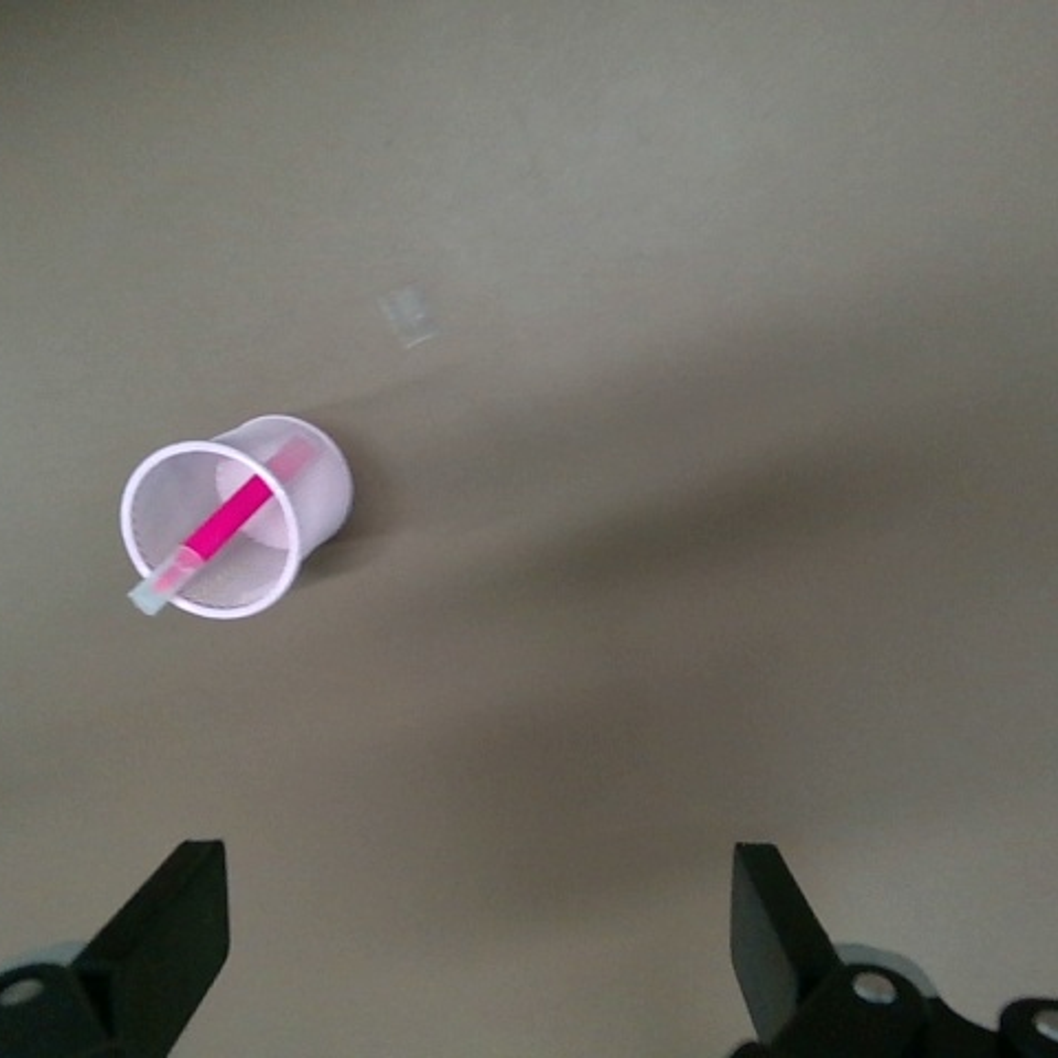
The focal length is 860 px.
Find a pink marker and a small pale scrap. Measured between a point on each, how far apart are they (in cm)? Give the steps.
Pink marker: pixel (225, 523), depth ≈ 43.4 cm
Small pale scrap: pixel (406, 307), depth ≈ 46.3 cm
Offset across the image ≈ 14.7 cm
Depth offset = 46.3 - 43.4 = 2.9 cm
Total distance = √(offset across the image² + depth offset²) = √(14.7² + 2.9²) = 15.0 cm
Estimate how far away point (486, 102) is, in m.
0.43
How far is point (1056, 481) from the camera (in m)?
0.46
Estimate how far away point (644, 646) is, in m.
0.51
